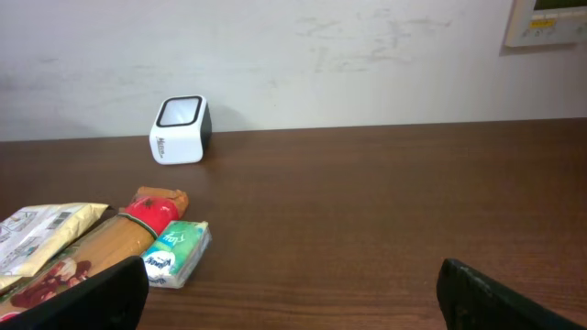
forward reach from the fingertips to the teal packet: 161 millimeters.
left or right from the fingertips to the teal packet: Left.
